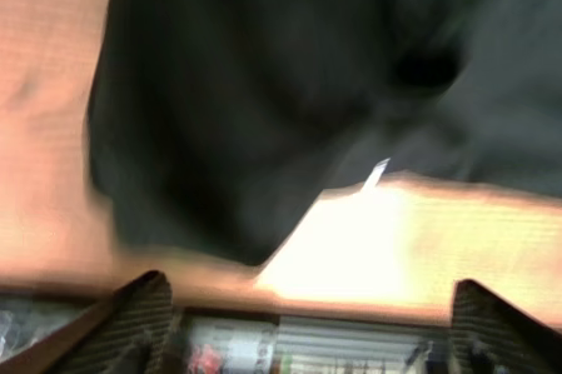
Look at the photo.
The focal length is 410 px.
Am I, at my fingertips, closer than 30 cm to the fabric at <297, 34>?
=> Yes
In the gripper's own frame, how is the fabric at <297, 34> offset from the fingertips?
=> 0.8 cm to the left / 3.6 cm up / 13.2 cm forward
